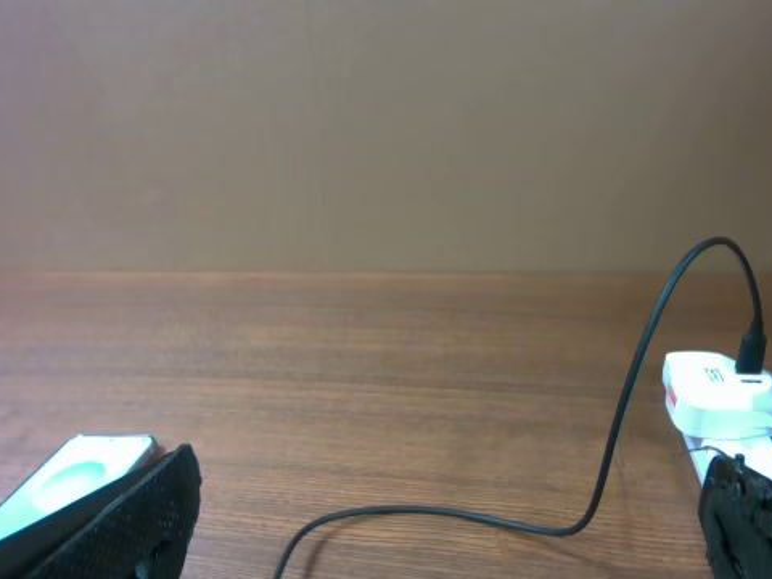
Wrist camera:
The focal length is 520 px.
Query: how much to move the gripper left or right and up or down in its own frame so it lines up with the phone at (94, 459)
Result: Move 25.0 centimetres left and 18.6 centimetres down.
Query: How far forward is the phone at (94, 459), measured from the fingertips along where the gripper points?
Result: That'd be 20.4 centimetres.
